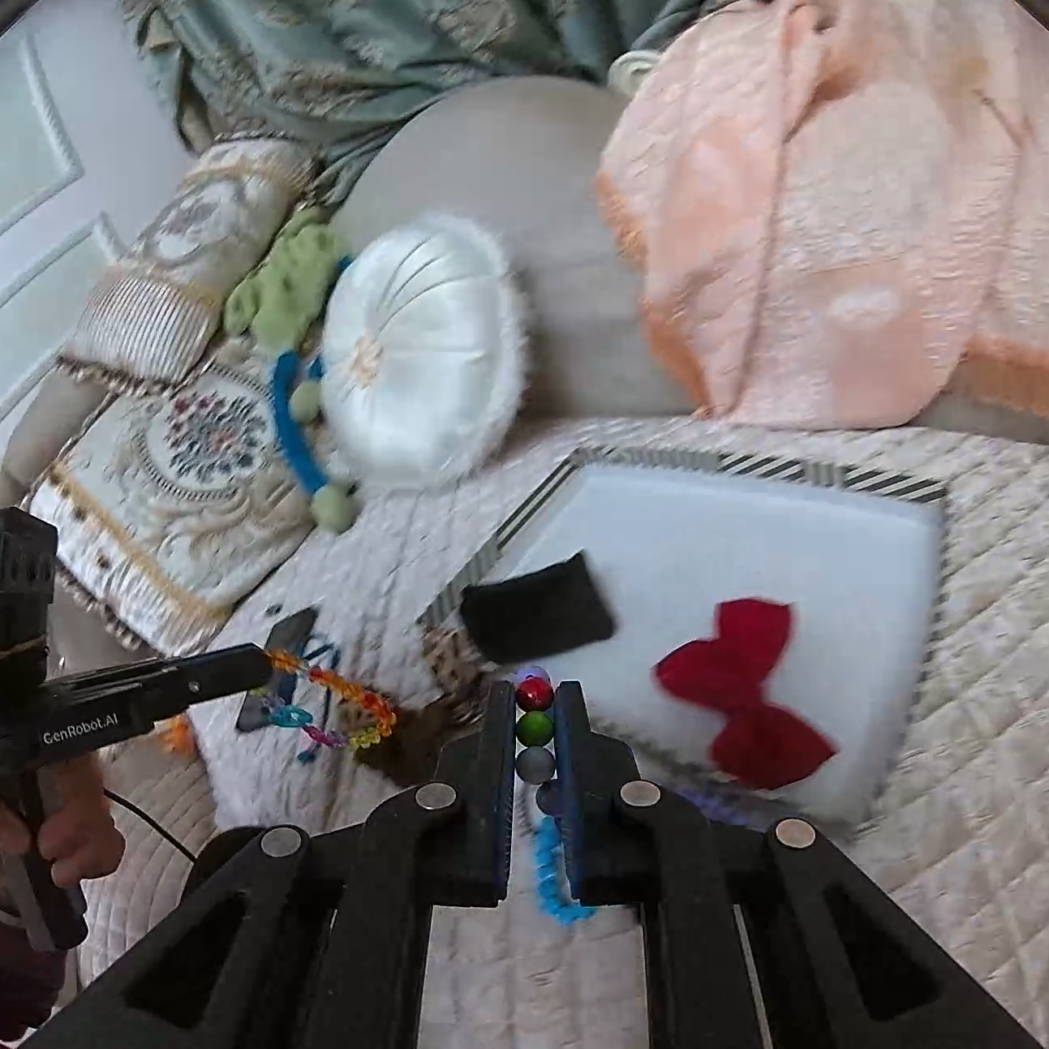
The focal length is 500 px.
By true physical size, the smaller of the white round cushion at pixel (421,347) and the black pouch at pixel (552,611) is the black pouch.
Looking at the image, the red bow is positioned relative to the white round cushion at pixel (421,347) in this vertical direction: down.
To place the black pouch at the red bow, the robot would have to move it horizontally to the right in the image.
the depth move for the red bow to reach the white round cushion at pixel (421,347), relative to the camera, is farther
